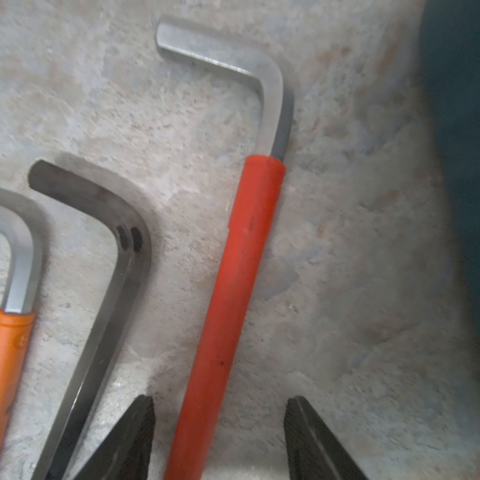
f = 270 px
Getting the fingertips onto the red hex key near [233, 291] requires moving zero centimetres to the right, four centimetres up and one centimetre forward.
